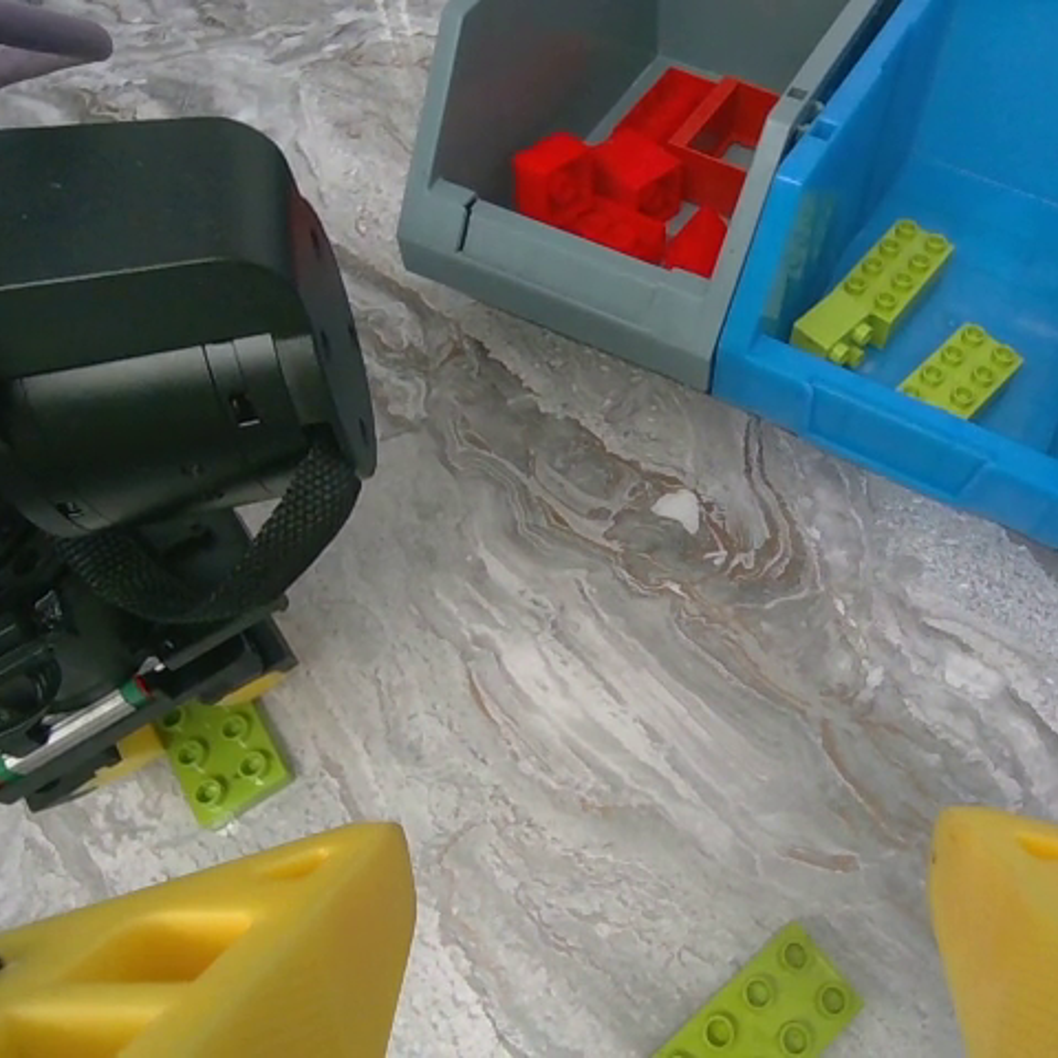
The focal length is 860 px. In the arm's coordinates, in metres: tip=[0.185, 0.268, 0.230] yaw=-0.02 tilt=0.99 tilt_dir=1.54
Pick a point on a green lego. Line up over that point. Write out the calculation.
Green lego: pixel (228, 761)
Going straight down, the gripper lands at: (664, 988)
Offset right in the image ≈ -0.150 m
Offset up in the image ≈ 0.071 m
Image right, in the arm's axes = (cos(yaw), sin(yaw)) = (cos(-0.02), sin(-0.02)) = (1.000, -0.020)
Image up, in the arm's axes = (-sin(yaw), cos(yaw)) = (0.020, 1.000)
Move = offset right * image right + offset up * image up = -0.150 * (1.000, -0.020) + 0.071 * (0.020, 1.000) = (-0.149, 0.074) m
New position = tip + move = (0.185, 0.268) + (-0.149, 0.074) = (0.036, 0.342) m
Length of the move = sqrt((-0.149)^2 + 0.074^2) = 0.166 m
Lined up to begin with (within 0.02 m)? 0.166 >= 0.02, so no
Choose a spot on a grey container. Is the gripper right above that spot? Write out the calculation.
Grey container: pixel (527, 71)
Going straight down, the gripper lands at: (664, 988)
Offset right in the image ≈ -0.056 m
Offset up in the image ≈ 0.374 m
Image right, in the arm's axes = (cos(yaw), sin(yaw)) = (cos(-0.02), sin(-0.02)) = (1.000, -0.020)
Image up, in the arm's axes = (-sin(yaw), cos(yaw)) = (0.020, 1.000)
Move = offset right * image right + offset up * image up = -0.056 * (1.000, -0.020) + 0.374 * (0.020, 1.000) = (-0.049, 0.375) m
New position = tip + move = (0.185, 0.268) + (-0.049, 0.375) = (0.136, 0.643) m
Length of the move = sqrt((-0.049)^2 + 0.375^2) = 0.378 m
Lined up (within 0.02 m)? 0.378 >= 0.02, so no
